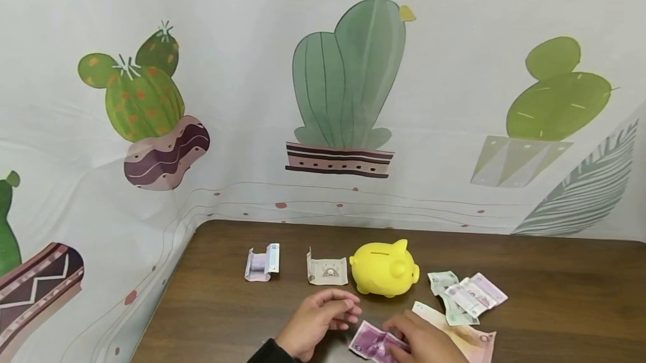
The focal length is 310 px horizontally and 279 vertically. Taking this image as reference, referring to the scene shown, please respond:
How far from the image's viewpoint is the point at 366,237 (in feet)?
2.314

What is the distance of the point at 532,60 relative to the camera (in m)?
0.413

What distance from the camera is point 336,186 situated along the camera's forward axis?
60.9 cm

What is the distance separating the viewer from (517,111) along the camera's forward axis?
466 mm

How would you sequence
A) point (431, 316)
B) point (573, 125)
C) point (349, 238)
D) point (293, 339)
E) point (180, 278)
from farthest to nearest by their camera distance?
point (349, 238) > point (180, 278) > point (431, 316) > point (573, 125) > point (293, 339)

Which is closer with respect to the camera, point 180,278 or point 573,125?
point 573,125

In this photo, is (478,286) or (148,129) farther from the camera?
(478,286)

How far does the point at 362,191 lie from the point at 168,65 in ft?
1.337

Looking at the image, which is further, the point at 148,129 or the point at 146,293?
the point at 146,293

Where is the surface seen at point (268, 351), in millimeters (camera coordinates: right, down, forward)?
(-71, 246, 391)

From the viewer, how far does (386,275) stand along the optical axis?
523mm

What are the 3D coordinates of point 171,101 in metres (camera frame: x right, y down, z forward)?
(-0.224, -0.130, 0.442)

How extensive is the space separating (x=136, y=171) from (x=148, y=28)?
0.228 meters

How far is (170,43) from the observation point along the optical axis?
1.305 ft

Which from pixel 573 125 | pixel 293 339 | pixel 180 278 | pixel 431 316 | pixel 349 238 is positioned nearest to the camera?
pixel 293 339

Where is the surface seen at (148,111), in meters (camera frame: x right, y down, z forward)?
(-0.246, -0.110, 0.419)

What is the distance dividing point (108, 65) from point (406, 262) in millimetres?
540

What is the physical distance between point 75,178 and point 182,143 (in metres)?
0.169

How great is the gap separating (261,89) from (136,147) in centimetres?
21.1

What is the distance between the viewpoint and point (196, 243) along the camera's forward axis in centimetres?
67.7

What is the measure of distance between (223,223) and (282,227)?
144mm

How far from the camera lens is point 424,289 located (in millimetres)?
591

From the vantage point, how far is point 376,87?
45.0cm
